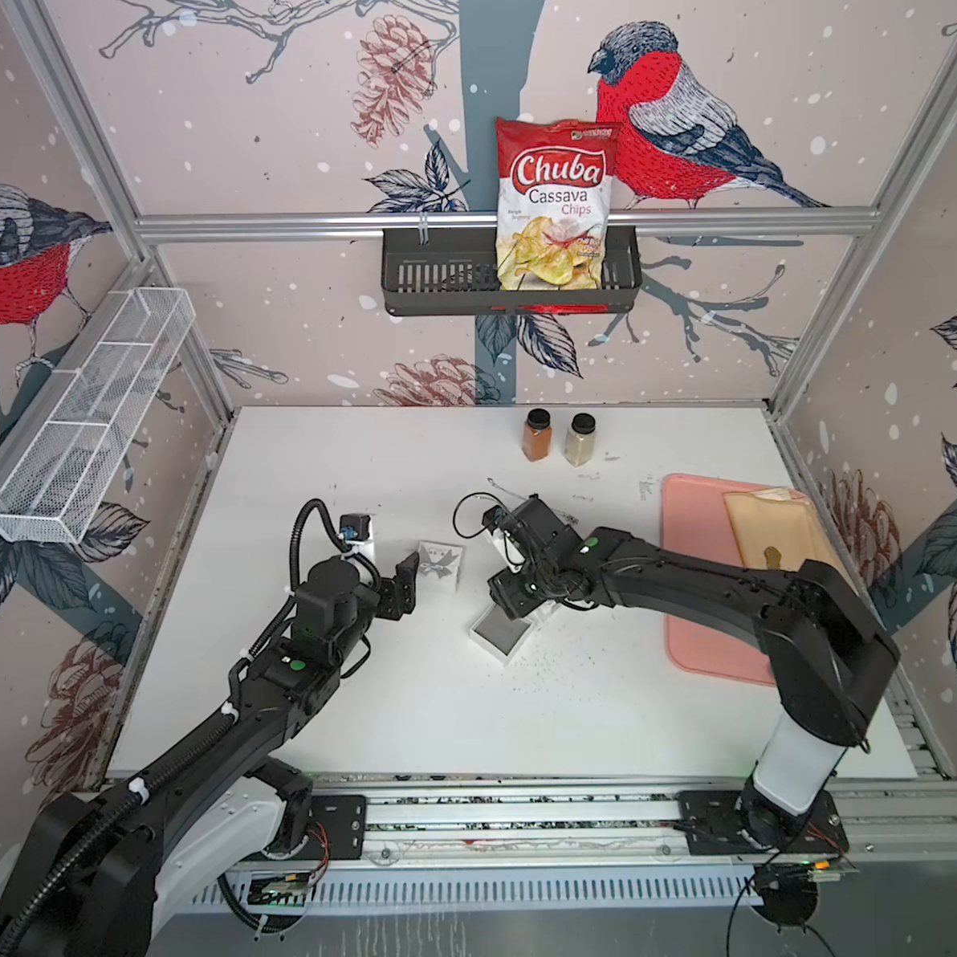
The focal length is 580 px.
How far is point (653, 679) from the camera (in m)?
0.876
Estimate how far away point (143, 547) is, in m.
0.998
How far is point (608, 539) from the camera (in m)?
0.657
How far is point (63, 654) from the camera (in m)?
0.803
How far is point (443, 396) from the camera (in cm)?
125.6
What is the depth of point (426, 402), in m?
1.267
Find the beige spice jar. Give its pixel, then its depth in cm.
(580, 438), 107.4 cm
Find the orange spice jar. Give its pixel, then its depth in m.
(537, 434), 1.080 m
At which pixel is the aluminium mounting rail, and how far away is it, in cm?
(412, 825), 75.9 cm
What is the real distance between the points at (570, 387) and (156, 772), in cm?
98.7
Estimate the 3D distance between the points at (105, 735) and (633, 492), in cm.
94.5
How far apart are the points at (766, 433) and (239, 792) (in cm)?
110.7
